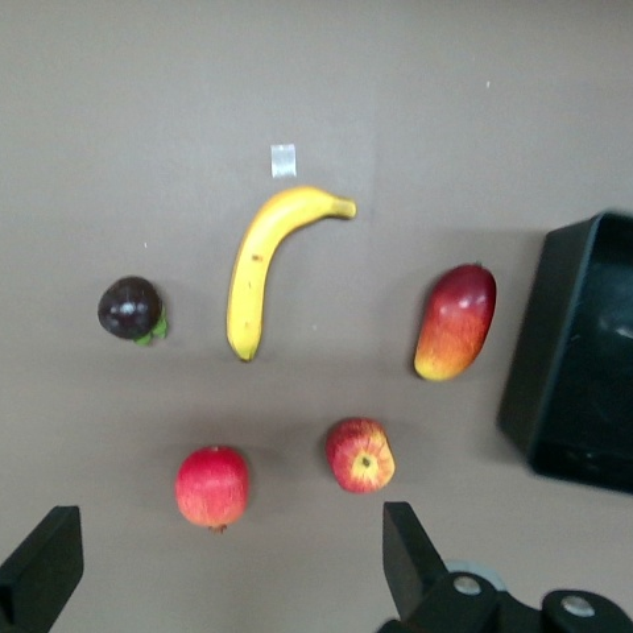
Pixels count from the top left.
What two moves in the plane perpendicular to the gripper's axis would put the TCP in line with the banana?
Right 38mm; up 142mm
how much left or right till im lined up with the apple near (359, 454)
Right 98mm
In this picture, the dark purple fruit is left of the gripper or right?
Left
how far is the dark purple fruit off the gripper line vertically in the hand cam
Up 45mm
